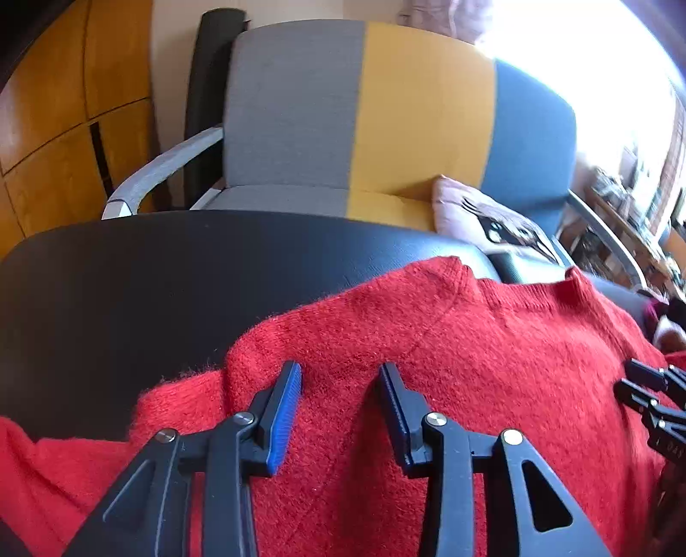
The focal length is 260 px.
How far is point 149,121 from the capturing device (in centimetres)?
70.7

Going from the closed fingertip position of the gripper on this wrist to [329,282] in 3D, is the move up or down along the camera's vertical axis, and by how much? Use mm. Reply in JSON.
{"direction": "up", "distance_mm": 42}

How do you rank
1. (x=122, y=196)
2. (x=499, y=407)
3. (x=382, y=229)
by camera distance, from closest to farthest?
(x=499, y=407), (x=382, y=229), (x=122, y=196)

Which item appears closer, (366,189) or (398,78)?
(398,78)

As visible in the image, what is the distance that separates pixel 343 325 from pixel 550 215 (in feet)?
3.323

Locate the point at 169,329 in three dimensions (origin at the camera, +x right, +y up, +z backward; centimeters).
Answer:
(-10.6, -2.3, -14.0)

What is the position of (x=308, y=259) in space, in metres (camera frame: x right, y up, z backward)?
(-0.022, 0.025, -0.190)

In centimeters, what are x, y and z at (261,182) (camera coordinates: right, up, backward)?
(-23.6, 34.1, -73.2)

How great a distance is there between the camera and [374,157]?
679mm

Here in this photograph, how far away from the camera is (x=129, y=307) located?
0.147 m

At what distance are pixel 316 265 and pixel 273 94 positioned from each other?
2.238 ft

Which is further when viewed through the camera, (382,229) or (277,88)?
(277,88)

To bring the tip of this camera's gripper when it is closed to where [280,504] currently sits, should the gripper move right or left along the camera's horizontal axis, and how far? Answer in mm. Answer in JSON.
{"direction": "left", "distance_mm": 25}

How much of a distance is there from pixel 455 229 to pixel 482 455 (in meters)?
0.592

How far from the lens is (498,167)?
65.3cm

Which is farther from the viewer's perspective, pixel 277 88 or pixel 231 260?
pixel 277 88

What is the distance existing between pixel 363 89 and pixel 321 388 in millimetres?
743

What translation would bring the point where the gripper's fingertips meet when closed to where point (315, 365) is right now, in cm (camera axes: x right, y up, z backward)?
(-1.2, -0.3, -0.3)

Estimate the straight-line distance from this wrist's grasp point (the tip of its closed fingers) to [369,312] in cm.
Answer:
4.0

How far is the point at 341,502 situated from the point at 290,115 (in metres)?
0.799

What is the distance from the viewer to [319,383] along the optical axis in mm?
129

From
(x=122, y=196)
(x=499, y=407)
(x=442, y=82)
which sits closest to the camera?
(x=499, y=407)

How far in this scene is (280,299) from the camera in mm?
163

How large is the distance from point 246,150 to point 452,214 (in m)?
0.611

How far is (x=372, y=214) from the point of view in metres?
0.658

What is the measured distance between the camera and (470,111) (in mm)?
557

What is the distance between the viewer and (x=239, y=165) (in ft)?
2.278
